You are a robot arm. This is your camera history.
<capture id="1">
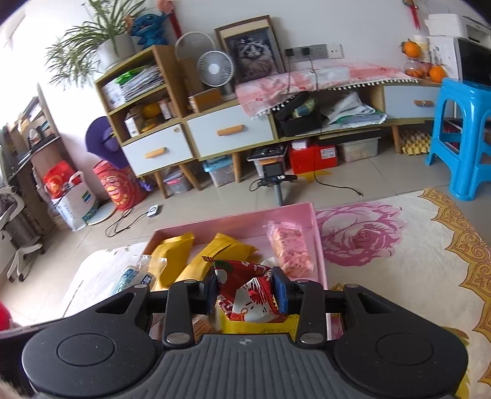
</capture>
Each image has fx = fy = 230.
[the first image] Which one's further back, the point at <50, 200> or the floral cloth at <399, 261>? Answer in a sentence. My answer is the point at <50, 200>.
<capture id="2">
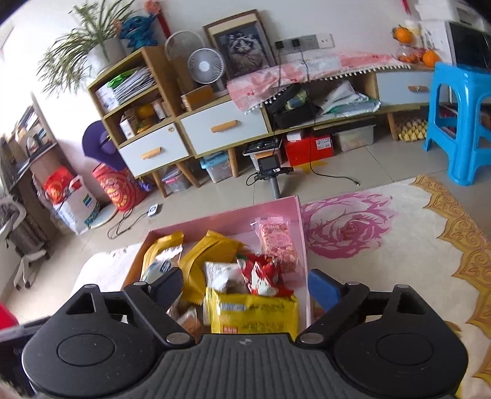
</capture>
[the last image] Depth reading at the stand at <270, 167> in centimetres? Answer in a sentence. I'd estimate 91.2 centimeters.
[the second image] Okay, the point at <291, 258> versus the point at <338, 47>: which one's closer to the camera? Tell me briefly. Should be the point at <291, 258>.
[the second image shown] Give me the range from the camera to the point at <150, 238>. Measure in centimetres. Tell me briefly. Roughly 36.3 centimeters from the viewpoint.
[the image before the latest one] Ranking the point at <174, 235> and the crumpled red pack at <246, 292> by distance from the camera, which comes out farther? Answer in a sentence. I think the point at <174, 235>.
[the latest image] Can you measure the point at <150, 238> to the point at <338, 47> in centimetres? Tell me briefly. Straight line: 127.4 centimeters.
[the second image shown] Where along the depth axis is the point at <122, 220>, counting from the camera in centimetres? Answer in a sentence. That's 130.8 centimeters.
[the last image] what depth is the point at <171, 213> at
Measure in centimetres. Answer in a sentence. That's 114.5 centimeters.
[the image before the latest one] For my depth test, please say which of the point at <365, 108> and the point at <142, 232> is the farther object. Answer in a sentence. My answer is the point at <142, 232>.
